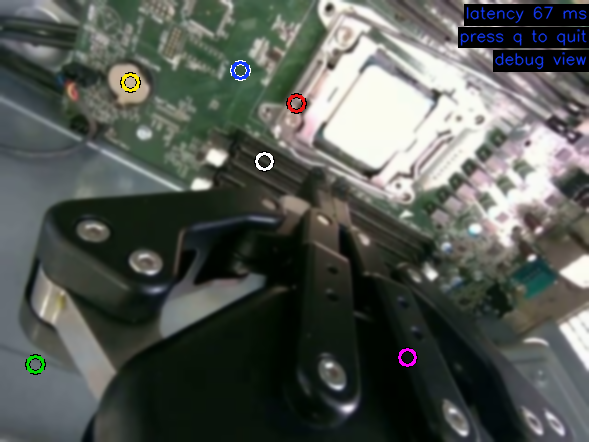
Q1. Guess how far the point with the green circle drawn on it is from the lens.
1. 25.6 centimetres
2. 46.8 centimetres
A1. 1.

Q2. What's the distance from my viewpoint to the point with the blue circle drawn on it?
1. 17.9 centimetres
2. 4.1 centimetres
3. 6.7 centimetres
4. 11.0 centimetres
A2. 1.

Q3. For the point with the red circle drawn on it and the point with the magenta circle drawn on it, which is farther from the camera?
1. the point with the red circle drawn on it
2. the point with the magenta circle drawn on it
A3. 1.

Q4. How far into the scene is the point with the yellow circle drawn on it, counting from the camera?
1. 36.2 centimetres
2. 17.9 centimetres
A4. 2.

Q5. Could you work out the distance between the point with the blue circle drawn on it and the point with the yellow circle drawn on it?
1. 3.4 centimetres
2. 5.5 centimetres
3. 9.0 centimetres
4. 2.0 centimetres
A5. 2.

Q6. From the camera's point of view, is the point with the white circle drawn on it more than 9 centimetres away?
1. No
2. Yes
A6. 2.

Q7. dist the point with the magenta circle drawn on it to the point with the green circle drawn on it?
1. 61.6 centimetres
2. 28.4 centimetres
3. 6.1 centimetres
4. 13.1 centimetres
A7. 2.

